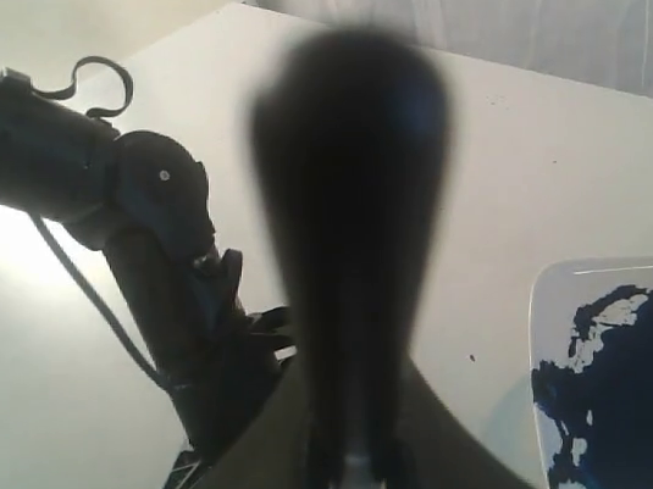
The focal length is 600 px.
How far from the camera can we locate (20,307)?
64.4 centimetres

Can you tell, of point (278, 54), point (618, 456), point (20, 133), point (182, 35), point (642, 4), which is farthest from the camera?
point (182, 35)

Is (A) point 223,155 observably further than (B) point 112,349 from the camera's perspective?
Yes

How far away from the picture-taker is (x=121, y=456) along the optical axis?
0.47 metres

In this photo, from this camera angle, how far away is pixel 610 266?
1.499 feet

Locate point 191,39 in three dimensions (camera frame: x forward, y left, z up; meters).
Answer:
(1.142, 0.255, 0.387)

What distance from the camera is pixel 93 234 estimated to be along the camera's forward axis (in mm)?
329

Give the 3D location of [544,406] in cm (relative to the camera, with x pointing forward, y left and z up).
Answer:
(39.5, -14.3, -10.7)

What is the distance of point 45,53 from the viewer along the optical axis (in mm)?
1312

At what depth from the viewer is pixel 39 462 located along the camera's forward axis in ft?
1.59

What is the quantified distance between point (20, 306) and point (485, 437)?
49.6cm

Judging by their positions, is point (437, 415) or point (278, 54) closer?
point (437, 415)

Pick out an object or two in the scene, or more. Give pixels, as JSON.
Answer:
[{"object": "brush", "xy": [354, 214]}]

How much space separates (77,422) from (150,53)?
0.82 m

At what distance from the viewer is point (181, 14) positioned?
4.178ft

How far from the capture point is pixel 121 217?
12.50 inches

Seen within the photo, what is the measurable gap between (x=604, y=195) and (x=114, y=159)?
1.408 ft

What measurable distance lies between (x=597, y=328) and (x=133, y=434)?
1.186 ft
